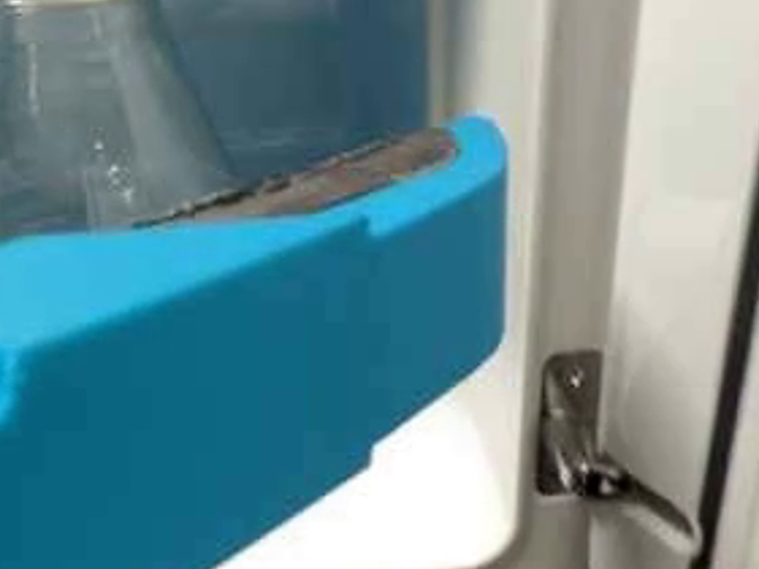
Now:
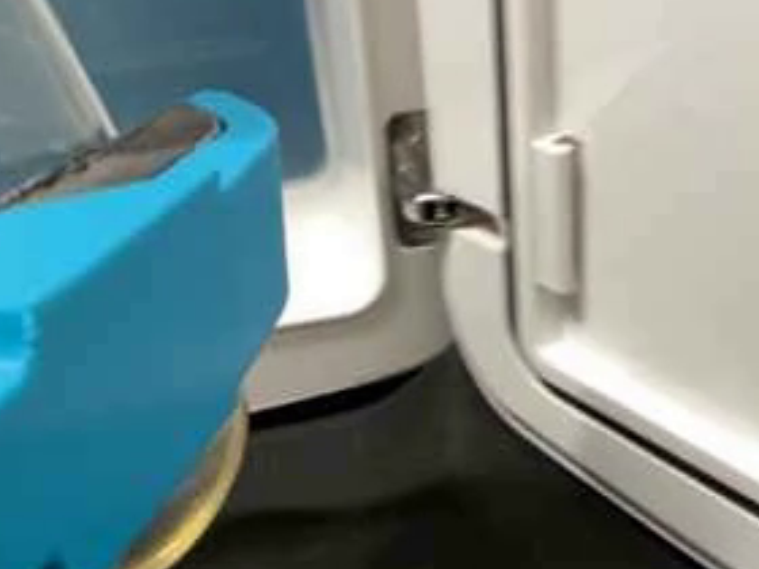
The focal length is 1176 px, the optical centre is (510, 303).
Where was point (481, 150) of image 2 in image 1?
[684, 436]
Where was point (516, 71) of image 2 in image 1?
[757, 375]
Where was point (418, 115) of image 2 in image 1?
[590, 360]
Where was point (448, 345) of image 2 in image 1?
out of view
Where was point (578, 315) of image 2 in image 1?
out of view
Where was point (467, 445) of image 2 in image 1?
out of view
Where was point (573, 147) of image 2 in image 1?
out of view
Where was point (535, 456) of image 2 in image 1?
out of view
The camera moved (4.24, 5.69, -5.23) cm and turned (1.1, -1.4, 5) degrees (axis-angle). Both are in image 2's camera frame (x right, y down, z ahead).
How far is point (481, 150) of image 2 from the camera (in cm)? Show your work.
Same point in image 1: (684, 436)
Lens distortion: small
Corrected for the turn = (684, 436) rotated by (-1.1, 1.4, -5) degrees = (726, 442)
Disparity in y = 442 - 150 = 292 px
Pixels from centre = 442 - 303 = 139 px
Depth = (focal length · move down - pixels from centre · move ahead) / disparity = (1176 · 5.69 - 139 · (-5.23)) / 292 = (6691.44 - (-726.97)) / 292 = 7418.41 / 292 = 25.4 cm
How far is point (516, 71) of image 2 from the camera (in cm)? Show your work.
Same point in image 1: (757, 375)
Lens distortion: small
Corrected for the turn = (757, 375) rotated by (-1.1, 1.4, -5) degrees = (794, 375)
Disparity in y = 375 - 71 = 304 px
Pixels from centre = 375 - 303 = 72 px
Depth = (focal length · move down - pixels from centre · move ahead) / disparity = (1176 · 5.69 - 72 · (-5.23)) / 304 = (6691.44 - (-376.56)) / 304 = 7068 / 304 = 23.2 cm
